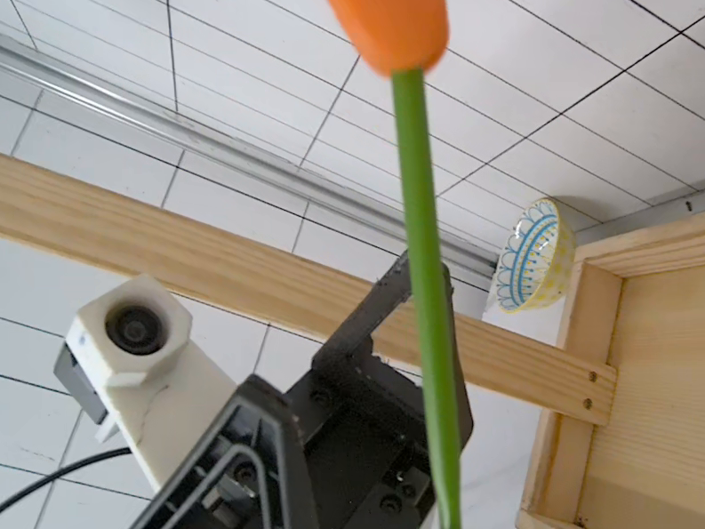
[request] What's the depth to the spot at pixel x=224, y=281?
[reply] 430 millimetres
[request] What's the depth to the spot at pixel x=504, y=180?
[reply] 620 millimetres
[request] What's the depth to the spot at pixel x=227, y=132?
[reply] 800 millimetres
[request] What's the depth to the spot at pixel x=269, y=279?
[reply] 436 millimetres
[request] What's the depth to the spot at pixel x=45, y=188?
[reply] 418 millimetres
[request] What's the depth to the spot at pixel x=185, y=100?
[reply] 748 millimetres
